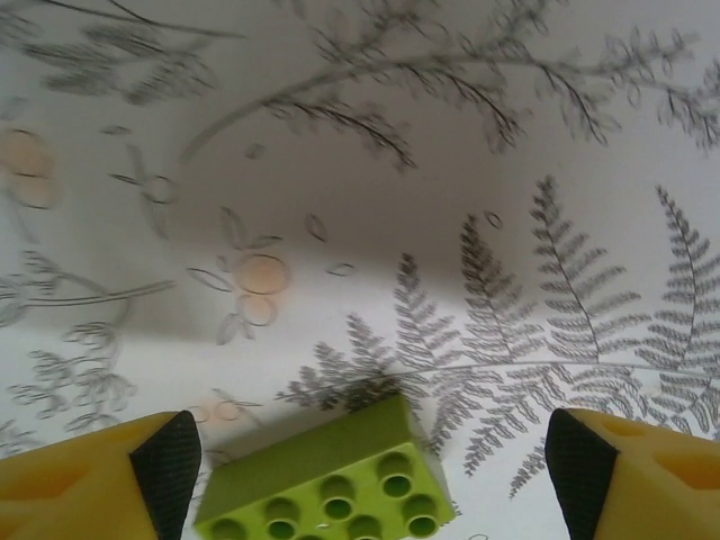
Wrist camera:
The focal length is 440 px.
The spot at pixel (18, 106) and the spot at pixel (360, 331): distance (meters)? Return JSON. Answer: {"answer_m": 0.092}
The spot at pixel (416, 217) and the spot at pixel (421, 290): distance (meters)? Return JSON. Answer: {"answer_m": 0.019}
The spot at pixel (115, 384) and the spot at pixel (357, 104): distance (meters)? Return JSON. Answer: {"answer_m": 0.097}
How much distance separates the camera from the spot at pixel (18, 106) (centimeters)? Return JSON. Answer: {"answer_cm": 9.2}
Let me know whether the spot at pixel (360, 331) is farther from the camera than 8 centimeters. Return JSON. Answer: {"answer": true}
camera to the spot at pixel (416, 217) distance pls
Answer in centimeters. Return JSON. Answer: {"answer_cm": 10.5}
